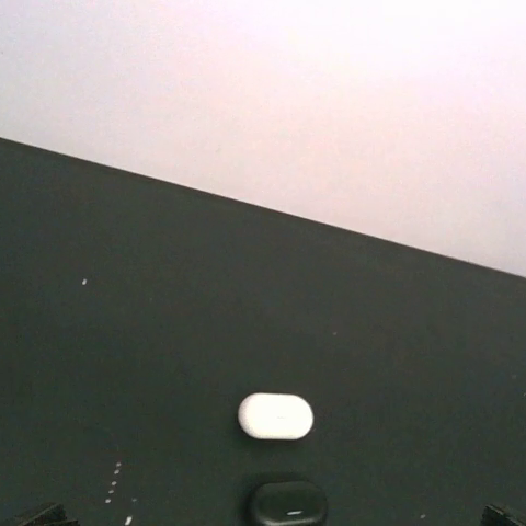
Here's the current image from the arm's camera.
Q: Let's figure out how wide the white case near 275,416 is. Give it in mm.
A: approximately 38 mm
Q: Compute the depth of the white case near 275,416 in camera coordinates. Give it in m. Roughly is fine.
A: approximately 0.41 m
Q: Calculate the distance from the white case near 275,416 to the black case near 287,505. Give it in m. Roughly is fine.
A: approximately 0.07 m
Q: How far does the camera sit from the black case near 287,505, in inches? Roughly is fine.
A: approximately 15 in
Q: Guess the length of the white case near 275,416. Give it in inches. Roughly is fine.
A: approximately 3 in
